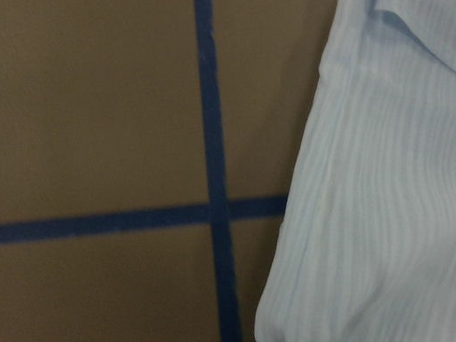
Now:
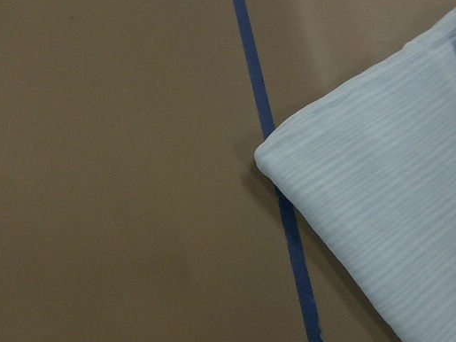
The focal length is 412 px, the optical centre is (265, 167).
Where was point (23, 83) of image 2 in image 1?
out of view
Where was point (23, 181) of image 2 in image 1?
out of view
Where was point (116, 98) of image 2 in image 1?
out of view
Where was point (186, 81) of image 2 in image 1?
out of view
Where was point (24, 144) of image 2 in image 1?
out of view
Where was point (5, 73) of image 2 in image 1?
out of view
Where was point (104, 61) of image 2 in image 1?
out of view
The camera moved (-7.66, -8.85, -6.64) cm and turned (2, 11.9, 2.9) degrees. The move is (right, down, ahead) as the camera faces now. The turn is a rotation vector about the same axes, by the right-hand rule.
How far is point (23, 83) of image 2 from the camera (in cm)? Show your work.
Match in image 1: out of view, so can't triangulate
Depth ≈ 30.3 cm
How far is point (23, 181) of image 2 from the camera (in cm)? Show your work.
Match in image 1: out of view, so can't triangulate
Depth ≈ 28.1 cm
